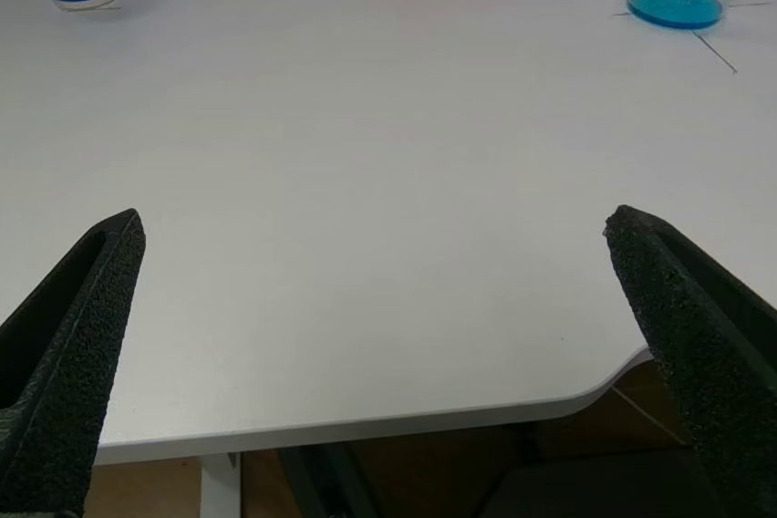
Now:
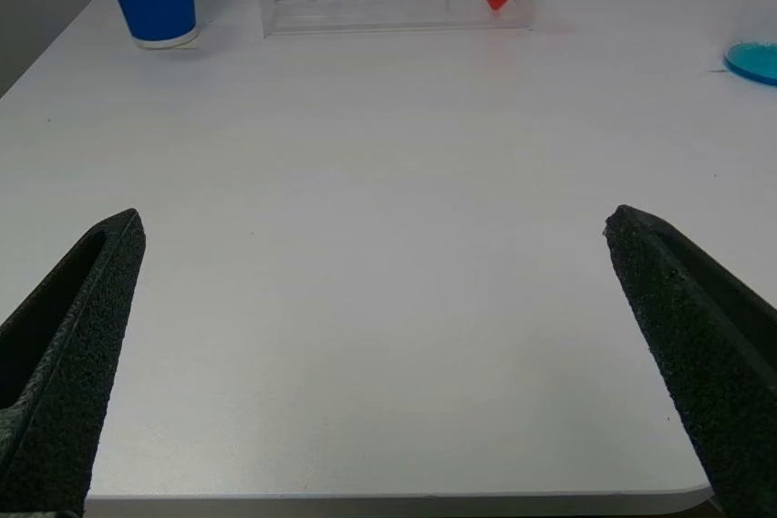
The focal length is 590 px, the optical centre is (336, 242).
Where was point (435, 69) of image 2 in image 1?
[360, 22]
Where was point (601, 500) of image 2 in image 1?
[508, 411]
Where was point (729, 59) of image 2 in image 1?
[631, 2]
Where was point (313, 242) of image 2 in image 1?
[250, 202]
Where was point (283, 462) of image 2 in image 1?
[234, 405]
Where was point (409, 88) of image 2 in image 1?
[335, 43]
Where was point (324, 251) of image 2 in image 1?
[261, 210]
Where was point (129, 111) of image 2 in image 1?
[58, 79]
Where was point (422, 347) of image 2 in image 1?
[354, 293]
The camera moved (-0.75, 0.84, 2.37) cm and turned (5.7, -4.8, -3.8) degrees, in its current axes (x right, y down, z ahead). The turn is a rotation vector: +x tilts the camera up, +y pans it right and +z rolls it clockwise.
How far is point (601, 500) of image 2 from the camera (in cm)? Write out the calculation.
In image 1: (508, 411)
Lens distortion: small
Without the rotation = (508, 411) rotated by (-5.7, 4.8, 3.8) degrees = (556, 496)
Shift in x = 556 - 601 = -45 px
Pixels from centre = 556 - 336 = 220 px
Depth = (focal length · move right - pixels from centre · move ahead) / shift = (590 · (-0.75) - 220 · 2.37) / (-45) = (-442.5 - 521.4) / (-45) = -963.9 / (-45) = 21.4 cm
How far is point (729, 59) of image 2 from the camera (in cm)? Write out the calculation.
In image 1: (631, 2)
Lens distortion: small
Without the rotation = (631, 2) rotated by (-5.7, 4.8, 3.8) degrees = (698, 80)
Shift in x = 698 - 729 = -31 px
Pixels from centre = 698 - 336 = 362 px
Depth = (focal length · move right - pixels from centre · move ahead) / shift = (590 · (-0.75) - 362 · 2.37) / (-31) = (-442.5 - 857.94) / (-31) = -1300.44 / (-31) = 41.9 cm
